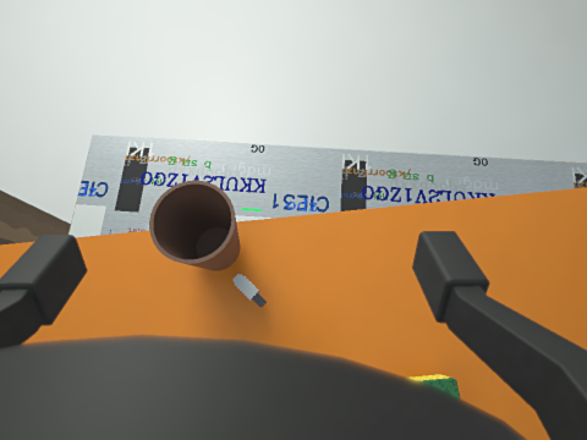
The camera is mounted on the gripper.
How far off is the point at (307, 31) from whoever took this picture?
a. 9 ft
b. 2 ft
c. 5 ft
c
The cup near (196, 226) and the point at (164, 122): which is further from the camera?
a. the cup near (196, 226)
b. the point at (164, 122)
b
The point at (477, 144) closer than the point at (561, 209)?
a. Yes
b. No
b
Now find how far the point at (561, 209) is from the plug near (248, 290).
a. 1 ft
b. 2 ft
a
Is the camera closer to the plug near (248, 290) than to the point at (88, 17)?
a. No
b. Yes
b
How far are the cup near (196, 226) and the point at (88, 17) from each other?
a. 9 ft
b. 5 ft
b
